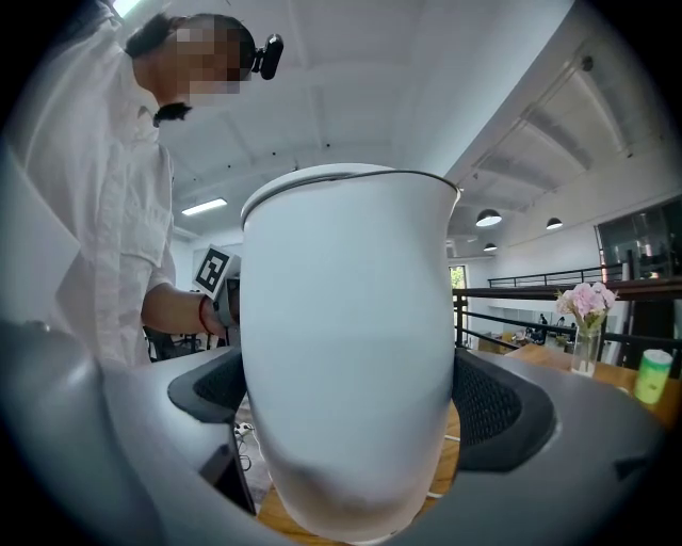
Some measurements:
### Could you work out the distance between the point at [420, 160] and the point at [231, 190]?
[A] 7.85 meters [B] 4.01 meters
[B] 4.01 meters

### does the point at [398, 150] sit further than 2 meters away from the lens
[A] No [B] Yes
[B] Yes

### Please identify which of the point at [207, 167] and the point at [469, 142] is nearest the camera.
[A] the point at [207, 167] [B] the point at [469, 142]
[B] the point at [469, 142]

